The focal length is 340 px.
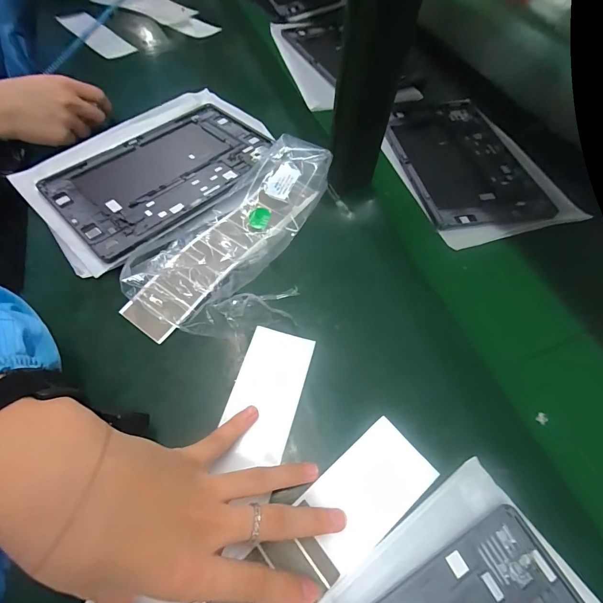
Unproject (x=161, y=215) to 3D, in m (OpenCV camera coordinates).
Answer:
(-0.153, -0.094, 0.367)

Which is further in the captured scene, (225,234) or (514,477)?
(225,234)

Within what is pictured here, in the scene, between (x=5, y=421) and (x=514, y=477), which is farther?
(x=514, y=477)

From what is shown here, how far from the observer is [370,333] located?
31.2 centimetres

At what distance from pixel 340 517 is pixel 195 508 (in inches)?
3.99

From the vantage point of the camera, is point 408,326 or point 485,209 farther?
point 485,209

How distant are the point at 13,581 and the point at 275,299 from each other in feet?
0.951

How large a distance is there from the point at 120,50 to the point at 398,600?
2.880 feet

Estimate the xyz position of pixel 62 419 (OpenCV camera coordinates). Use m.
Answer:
(-0.127, 0.063, 0.179)

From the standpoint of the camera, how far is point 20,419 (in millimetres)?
169

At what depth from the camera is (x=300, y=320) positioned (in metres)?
0.311

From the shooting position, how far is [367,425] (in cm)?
26.8

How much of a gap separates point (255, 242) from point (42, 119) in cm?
31.6

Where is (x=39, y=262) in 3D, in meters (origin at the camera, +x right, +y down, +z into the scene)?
(-0.302, -0.045, 0.388)

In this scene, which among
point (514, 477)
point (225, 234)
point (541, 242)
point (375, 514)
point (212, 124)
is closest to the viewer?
point (514, 477)

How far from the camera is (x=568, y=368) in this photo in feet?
1.027

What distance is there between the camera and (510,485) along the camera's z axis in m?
0.248

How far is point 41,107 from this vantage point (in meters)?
0.405

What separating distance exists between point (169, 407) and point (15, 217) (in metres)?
0.568

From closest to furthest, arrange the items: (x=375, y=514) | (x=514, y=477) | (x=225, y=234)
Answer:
(x=514, y=477) → (x=375, y=514) → (x=225, y=234)

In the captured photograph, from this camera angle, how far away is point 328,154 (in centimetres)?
35.9

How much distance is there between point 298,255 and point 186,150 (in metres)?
0.213

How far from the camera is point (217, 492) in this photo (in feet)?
0.680
